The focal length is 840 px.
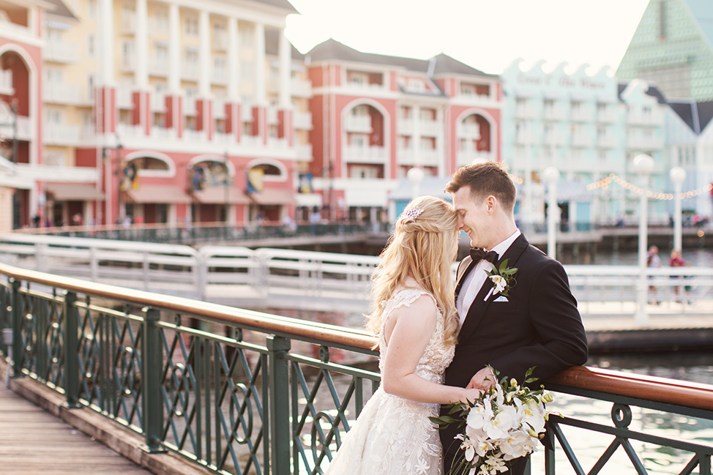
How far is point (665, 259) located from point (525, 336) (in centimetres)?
5570

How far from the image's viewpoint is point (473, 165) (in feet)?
8.66

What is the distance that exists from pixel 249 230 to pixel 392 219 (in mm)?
17314

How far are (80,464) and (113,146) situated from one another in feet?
150

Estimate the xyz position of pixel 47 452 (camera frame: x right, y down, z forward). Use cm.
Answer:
(-202, 141, 551)

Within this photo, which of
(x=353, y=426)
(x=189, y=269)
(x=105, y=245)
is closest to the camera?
(x=353, y=426)

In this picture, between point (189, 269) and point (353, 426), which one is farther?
point (189, 269)

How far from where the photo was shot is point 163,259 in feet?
61.2

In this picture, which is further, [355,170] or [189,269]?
[355,170]

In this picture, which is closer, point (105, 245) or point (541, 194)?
point (105, 245)

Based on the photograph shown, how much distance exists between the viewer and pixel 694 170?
254ft

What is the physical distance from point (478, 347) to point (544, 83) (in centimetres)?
7558

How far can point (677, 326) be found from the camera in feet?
55.0

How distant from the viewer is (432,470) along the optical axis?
9.14ft

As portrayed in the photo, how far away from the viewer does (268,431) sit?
167 inches

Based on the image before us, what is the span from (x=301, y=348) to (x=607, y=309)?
263 inches

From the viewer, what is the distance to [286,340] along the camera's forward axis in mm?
3920

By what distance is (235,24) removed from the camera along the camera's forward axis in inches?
2250

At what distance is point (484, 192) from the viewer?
263cm

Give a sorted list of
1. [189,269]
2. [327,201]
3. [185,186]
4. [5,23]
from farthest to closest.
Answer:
[327,201] → [185,186] → [5,23] → [189,269]

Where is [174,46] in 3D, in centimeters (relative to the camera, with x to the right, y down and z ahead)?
(-1152, -1209, 5331)

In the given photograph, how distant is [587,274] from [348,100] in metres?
49.0

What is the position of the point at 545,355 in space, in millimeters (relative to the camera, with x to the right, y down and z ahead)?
(553, 344, 2470)
